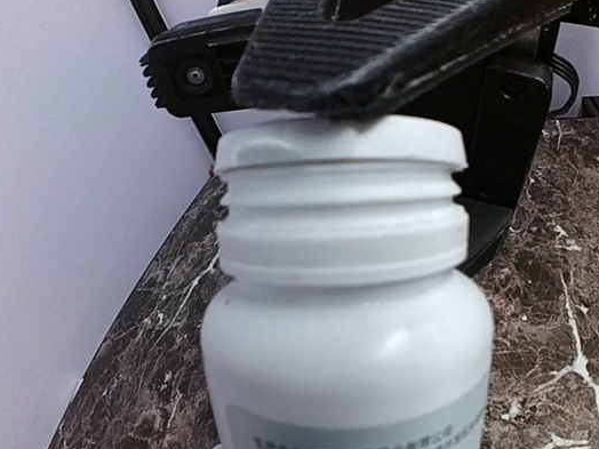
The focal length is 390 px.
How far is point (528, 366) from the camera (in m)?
0.292
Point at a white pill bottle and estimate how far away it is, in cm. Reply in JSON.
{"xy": [349, 362], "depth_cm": 4.8}
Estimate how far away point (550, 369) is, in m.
0.282
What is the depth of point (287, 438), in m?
0.050
